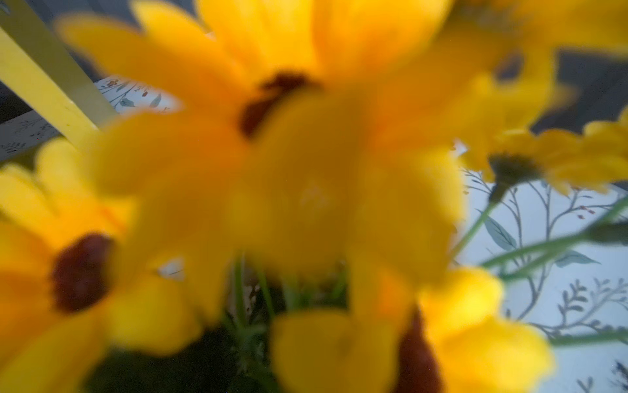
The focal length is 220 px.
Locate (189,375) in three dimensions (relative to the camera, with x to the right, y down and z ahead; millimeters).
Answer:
(-31, 45, 58)

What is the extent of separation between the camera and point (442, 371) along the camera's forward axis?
1.83 inches

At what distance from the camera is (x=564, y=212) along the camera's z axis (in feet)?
0.551

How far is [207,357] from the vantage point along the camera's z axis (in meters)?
0.064

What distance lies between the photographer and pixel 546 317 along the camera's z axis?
133 millimetres

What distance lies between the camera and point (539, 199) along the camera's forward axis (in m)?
0.175

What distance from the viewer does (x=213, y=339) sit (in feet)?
0.221

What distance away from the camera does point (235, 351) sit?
3.36 inches

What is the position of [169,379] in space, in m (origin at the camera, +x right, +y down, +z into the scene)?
(-0.031, 0.039, 0.050)

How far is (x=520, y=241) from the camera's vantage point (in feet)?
0.520

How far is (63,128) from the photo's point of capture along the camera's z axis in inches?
4.53

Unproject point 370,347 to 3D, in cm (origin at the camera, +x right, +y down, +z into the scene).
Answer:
(1.1, 2.5, 3.8)
